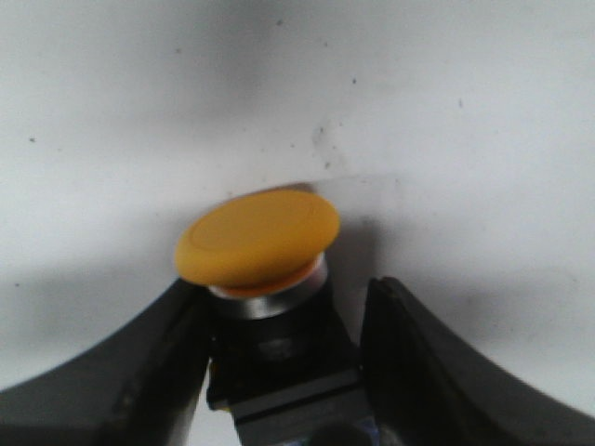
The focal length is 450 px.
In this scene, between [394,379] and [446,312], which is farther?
[446,312]

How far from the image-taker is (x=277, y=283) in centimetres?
9.8

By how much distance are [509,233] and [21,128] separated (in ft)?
0.429

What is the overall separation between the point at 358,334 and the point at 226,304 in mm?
51

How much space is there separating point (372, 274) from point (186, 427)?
6.2cm

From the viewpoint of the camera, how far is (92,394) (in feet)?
0.215

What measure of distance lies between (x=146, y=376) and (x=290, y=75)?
7.5cm

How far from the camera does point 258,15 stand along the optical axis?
0.108 meters

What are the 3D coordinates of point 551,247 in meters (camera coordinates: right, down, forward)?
(0.074, 0.013, 0.135)

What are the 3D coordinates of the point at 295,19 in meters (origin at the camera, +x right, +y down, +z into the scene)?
(-0.001, -0.044, 0.110)

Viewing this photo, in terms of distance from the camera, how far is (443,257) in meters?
0.132

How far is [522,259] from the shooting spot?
5.31 inches

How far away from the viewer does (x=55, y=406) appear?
6.2 cm

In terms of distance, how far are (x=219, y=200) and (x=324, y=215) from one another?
0.100ft

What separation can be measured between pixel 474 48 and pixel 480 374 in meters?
0.080

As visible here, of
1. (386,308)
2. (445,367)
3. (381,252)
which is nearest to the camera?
(445,367)

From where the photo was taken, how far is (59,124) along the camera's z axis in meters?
0.109

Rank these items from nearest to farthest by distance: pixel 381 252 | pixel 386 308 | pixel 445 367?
pixel 445 367
pixel 386 308
pixel 381 252

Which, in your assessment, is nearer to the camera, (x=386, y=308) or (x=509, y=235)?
(x=386, y=308)

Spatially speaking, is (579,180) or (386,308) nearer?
(386,308)

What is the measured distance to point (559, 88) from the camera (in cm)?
12.2

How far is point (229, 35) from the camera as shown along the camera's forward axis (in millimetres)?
109

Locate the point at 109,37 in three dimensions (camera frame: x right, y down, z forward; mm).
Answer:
(-43, -38, 106)
